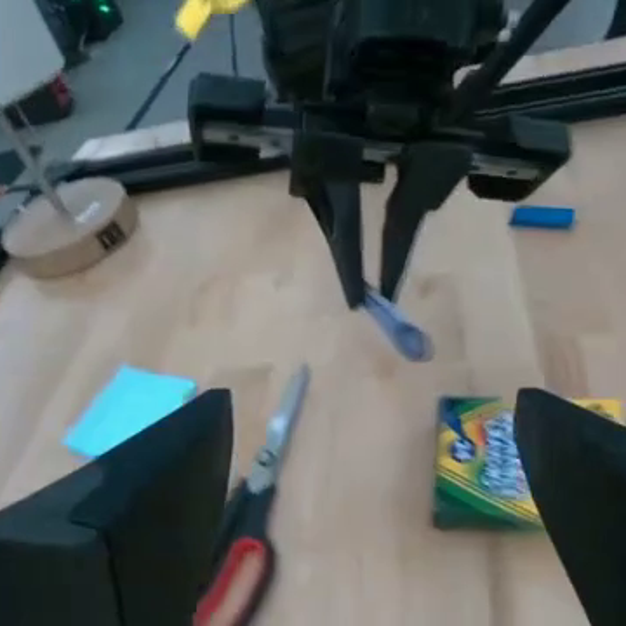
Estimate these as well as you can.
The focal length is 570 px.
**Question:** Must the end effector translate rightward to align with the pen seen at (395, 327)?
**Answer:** yes

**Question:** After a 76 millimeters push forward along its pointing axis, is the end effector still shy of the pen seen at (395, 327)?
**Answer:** yes

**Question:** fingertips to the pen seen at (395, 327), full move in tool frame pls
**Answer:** 20 millimeters to the right / 34 millimeters down / 136 millimeters forward

